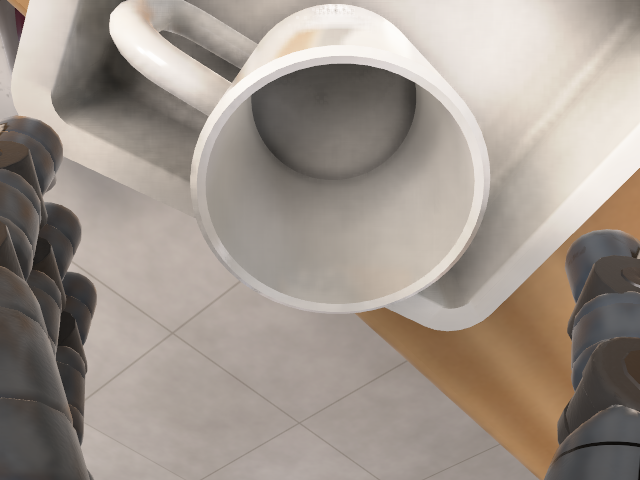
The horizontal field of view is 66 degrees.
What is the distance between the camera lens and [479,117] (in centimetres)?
21.3

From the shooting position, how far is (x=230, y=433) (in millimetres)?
1860

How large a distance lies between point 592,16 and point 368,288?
141 millimetres

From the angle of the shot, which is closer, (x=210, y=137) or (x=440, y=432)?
(x=210, y=137)

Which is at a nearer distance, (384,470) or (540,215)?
(540,215)

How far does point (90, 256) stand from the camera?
142.5 centimetres

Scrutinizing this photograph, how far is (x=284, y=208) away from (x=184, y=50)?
77 millimetres

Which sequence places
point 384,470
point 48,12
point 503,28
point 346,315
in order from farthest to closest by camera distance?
point 384,470
point 346,315
point 503,28
point 48,12

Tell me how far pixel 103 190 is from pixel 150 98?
3.980ft

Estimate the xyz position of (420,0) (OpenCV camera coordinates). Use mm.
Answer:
(39, -92, 189)

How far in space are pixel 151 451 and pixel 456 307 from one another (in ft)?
6.625

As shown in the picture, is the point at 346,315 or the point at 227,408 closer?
the point at 346,315

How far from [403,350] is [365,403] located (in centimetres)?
156.2

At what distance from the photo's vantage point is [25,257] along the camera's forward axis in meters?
0.082

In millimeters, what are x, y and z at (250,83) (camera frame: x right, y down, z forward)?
(-16, -37, 115)

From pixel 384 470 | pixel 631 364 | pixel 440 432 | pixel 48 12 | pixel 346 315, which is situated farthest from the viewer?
pixel 384 470

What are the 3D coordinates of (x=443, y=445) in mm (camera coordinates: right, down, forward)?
(475, 790, 1894)

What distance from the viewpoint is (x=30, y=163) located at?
9.9 cm

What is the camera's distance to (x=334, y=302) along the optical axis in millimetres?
153

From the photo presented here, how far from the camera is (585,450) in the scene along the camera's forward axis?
75 mm

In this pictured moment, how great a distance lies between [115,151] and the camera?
0.566ft

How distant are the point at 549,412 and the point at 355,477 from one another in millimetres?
1892

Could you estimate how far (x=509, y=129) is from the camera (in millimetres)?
216
